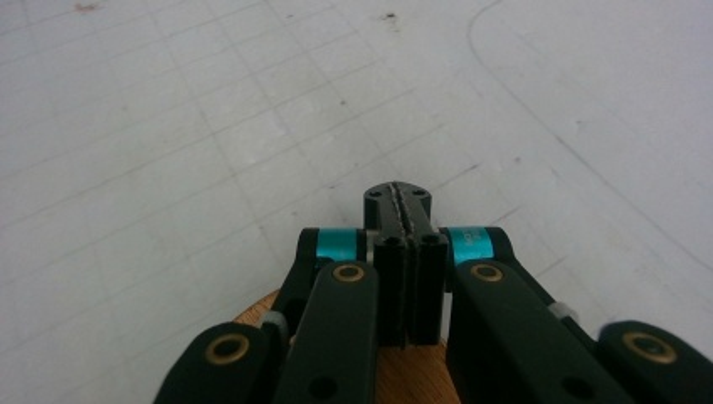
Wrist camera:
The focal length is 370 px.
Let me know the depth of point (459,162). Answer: About 12.4 centimetres
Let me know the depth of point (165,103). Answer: About 13.8 centimetres
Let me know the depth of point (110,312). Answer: About 10.3 centimetres
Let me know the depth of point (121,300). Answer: About 10.4 centimetres
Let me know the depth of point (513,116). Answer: About 13.3 centimetres
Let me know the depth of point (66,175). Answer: About 12.4 centimetres
